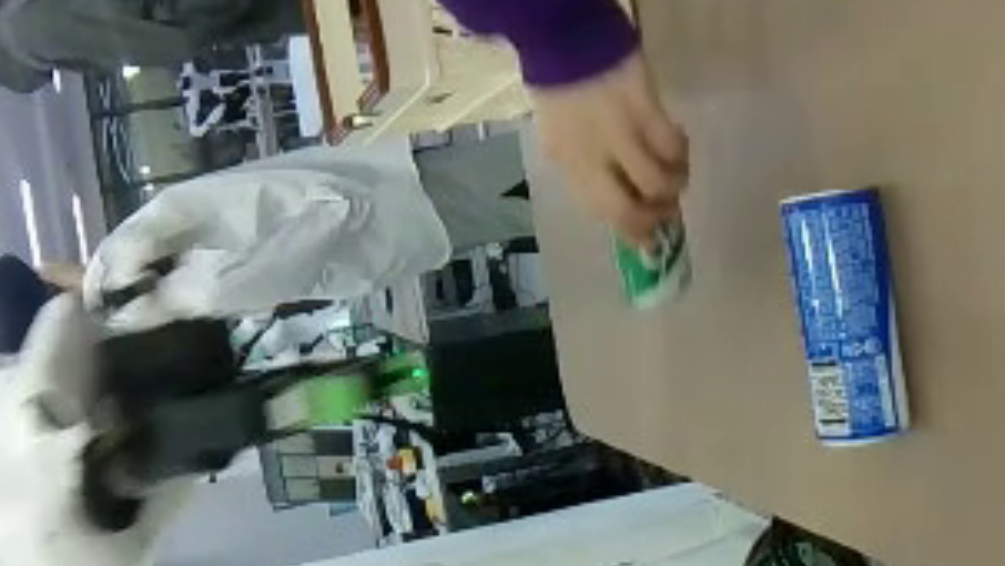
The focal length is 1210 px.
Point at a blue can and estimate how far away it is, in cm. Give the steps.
Location: (830, 228)
Endpoints: (828, 195), (868, 444)
Span in the image = √((868 - 828)² + (444 - 195)²) = 252 px
Actual span ≈ 13.3 cm
Depth = focal length × actual span / span in the image = 1210 × 13.3 / 252 = 63.9 cm
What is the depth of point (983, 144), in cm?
52.2
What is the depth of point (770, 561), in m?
1.083
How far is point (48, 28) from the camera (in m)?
1.899
